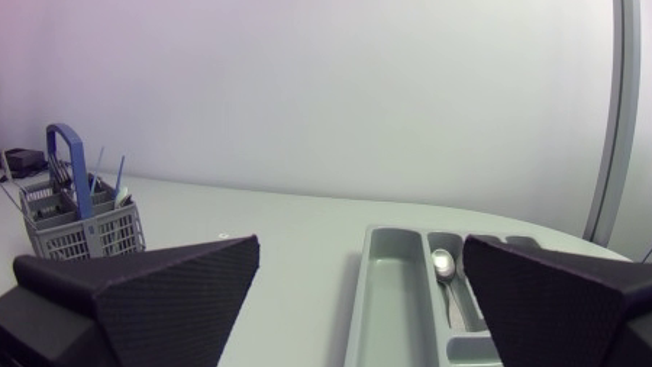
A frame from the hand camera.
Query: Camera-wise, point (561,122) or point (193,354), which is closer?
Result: Point (193,354) is closest.
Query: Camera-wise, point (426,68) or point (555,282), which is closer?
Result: Point (555,282) is closest.
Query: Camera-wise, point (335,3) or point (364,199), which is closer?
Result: Point (335,3) is closest.
